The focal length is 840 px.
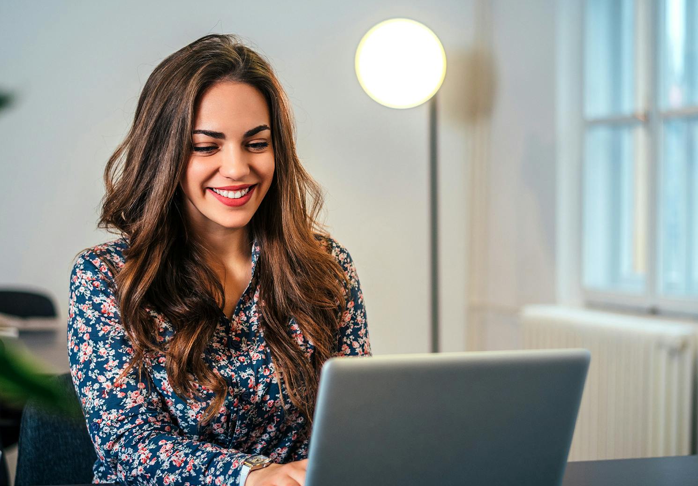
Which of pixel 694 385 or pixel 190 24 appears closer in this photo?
pixel 694 385

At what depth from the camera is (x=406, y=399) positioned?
91 cm

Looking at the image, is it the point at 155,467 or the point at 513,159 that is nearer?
the point at 155,467

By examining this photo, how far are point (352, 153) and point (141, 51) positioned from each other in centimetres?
103

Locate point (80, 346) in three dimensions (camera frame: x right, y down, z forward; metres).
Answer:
(-0.47, 0.18, 1.46)

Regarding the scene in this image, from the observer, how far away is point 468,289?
4090 millimetres

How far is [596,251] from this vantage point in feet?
11.4

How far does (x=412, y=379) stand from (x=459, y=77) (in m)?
3.29

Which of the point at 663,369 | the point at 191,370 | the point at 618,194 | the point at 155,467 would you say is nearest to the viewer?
the point at 155,467

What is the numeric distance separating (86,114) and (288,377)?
222cm

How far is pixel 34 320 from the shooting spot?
3.19 meters

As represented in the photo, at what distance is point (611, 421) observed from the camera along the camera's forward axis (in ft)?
9.83

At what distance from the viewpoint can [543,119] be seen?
3.58 m

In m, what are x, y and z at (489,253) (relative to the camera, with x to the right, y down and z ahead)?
(0.67, 0.05, 3.99)

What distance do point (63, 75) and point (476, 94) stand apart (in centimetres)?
188

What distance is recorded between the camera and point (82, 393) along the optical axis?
1426 mm

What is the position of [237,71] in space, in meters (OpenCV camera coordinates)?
(-0.22, -0.34, 1.66)

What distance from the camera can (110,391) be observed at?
1403 millimetres

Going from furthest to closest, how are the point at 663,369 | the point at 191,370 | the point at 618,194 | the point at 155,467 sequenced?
the point at 618,194
the point at 663,369
the point at 191,370
the point at 155,467

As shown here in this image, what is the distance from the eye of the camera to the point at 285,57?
3740mm

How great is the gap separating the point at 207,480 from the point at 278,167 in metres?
0.75

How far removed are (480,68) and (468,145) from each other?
1.21 feet
